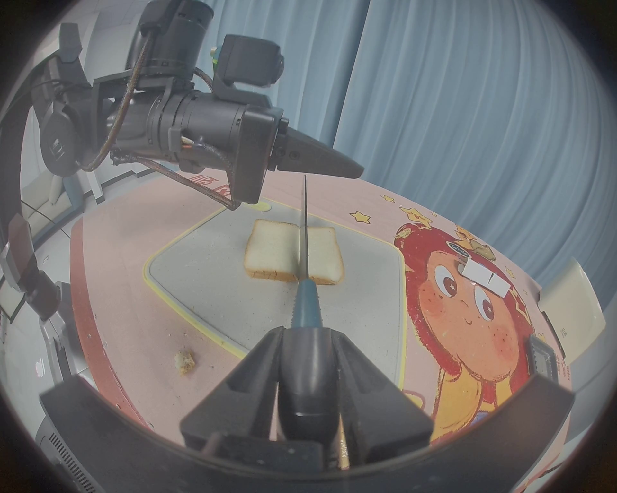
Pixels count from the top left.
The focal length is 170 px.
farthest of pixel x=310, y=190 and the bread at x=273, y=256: Pixel x=310, y=190.
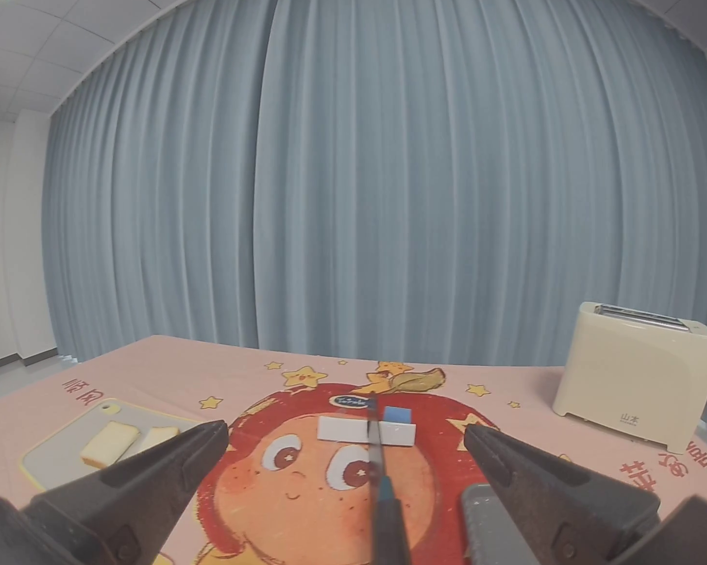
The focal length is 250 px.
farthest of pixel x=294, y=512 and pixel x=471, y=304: Pixel x=471, y=304.
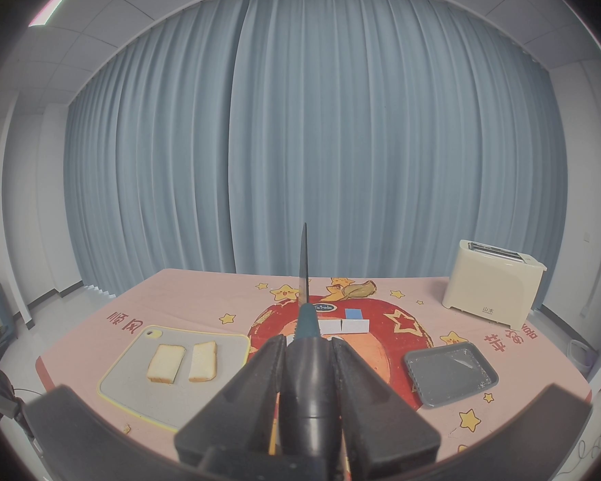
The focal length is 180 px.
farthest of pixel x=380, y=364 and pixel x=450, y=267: Pixel x=450, y=267.
